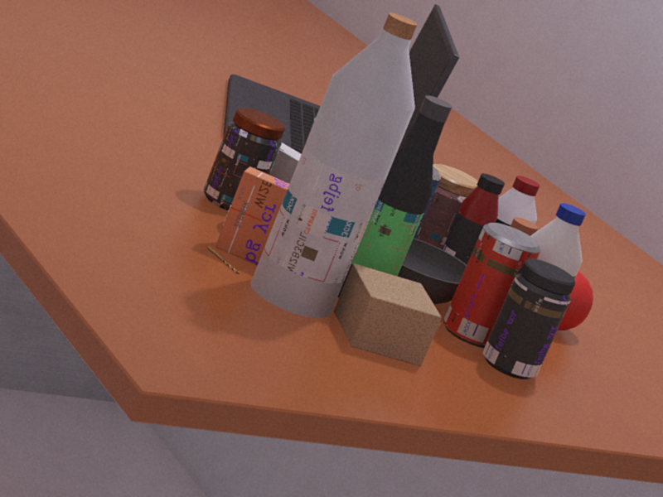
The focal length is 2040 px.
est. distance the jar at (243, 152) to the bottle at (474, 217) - 0.9 feet
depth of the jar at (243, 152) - 7.5 feet
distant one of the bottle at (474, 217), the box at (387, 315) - The bottle
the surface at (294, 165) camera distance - 7.6 feet
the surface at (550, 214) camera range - 9.4 feet
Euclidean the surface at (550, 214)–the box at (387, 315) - 2.9 feet
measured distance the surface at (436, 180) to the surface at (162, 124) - 1.3 feet
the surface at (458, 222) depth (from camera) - 7.8 feet
